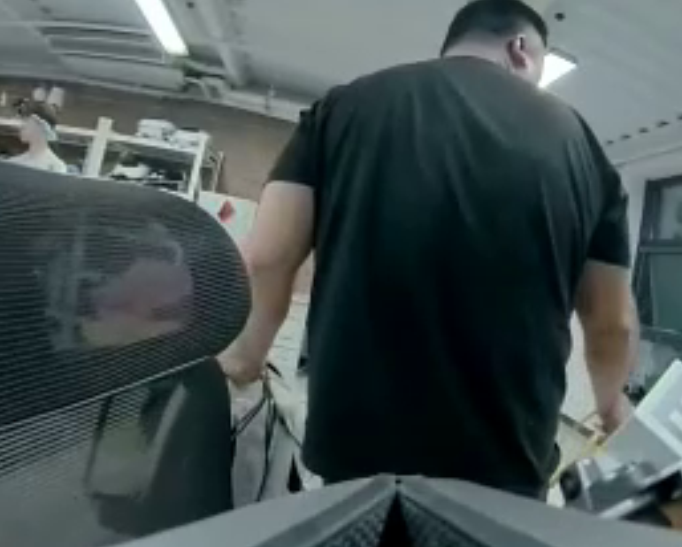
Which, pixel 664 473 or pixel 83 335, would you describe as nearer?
pixel 664 473

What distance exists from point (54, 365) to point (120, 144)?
3.995 m

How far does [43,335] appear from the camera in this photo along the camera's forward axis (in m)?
0.212

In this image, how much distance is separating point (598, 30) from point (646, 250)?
7.533ft

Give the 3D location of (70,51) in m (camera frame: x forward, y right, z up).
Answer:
(3.309, -2.676, 2.157)

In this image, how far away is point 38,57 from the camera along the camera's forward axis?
353.6 cm

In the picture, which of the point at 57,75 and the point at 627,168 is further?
the point at 57,75

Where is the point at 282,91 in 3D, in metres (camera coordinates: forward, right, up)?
(4.239, -0.665, 2.009)

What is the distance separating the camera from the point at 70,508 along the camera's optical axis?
23.6 cm

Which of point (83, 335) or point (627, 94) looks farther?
point (627, 94)

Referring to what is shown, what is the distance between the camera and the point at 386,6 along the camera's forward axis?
2.465 metres

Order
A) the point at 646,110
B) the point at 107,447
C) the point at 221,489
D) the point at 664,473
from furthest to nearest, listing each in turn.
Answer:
the point at 646,110 → the point at 221,489 → the point at 107,447 → the point at 664,473

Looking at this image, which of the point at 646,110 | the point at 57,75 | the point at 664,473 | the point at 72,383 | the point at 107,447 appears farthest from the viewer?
the point at 57,75

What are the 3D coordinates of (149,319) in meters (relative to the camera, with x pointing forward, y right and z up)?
(0.291, -0.145, -0.034)

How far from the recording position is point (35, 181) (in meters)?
0.233

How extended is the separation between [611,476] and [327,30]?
345.4 centimetres

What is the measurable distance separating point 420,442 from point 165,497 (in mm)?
307

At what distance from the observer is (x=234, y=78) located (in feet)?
12.011

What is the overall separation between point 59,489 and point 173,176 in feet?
12.393

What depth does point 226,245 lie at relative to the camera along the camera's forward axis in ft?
1.129

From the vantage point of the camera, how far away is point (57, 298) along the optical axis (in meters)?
0.225

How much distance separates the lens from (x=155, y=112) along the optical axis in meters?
3.955

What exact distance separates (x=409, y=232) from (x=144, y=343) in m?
0.321
